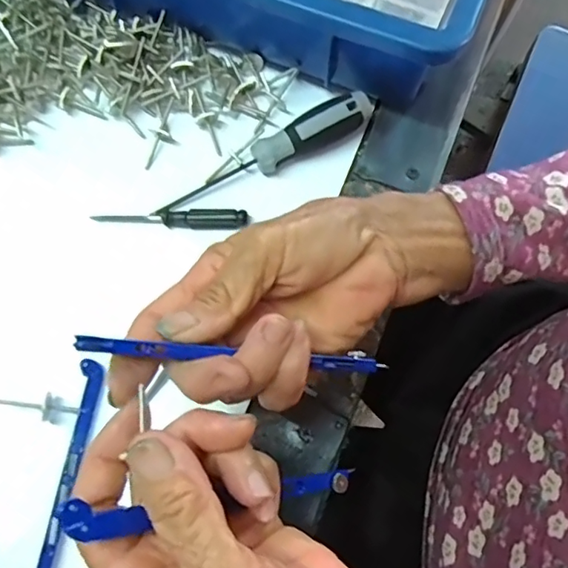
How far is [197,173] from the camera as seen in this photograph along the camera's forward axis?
0.341m

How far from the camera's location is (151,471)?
0.169 metres

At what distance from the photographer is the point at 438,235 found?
244 mm

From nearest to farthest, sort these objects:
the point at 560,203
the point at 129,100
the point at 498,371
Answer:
the point at 560,203 → the point at 498,371 → the point at 129,100

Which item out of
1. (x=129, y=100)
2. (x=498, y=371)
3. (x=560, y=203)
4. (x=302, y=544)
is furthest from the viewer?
(x=129, y=100)

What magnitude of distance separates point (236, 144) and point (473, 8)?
0.505 feet

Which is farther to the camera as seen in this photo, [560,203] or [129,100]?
[129,100]

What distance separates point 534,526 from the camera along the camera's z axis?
0.251 meters

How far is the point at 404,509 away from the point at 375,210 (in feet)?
0.767

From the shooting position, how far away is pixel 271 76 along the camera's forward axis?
360 mm

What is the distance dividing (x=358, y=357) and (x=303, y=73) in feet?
0.682

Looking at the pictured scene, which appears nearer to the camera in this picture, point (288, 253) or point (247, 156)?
point (288, 253)

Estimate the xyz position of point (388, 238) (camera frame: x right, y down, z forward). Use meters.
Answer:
(0.045, -0.020, 0.233)

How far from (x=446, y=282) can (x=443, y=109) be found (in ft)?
0.481

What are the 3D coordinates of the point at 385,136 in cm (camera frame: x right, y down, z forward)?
(6.4, -9.4, 34.5)

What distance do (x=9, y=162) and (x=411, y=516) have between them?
0.351 meters

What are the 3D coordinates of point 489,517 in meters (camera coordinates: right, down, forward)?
(0.105, 0.120, 0.277)

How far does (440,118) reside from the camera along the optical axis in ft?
1.128

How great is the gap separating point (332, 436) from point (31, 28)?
0.316m

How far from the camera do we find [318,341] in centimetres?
22.7

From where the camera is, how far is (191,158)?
343mm

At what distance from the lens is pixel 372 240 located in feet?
0.751

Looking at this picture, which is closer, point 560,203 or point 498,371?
point 560,203
